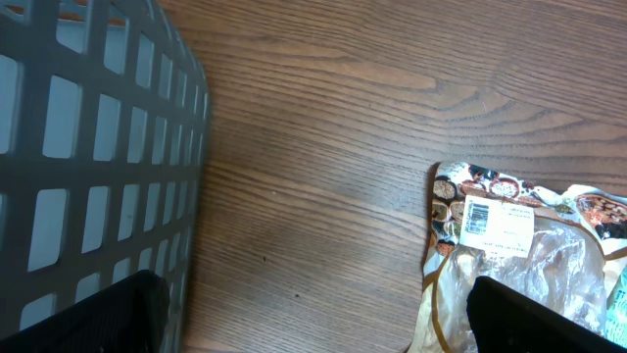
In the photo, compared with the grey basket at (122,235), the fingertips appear lower.
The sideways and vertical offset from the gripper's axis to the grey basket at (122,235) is 3.7 in to the left and 0.9 in down.
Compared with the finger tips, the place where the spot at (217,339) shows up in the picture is lower.
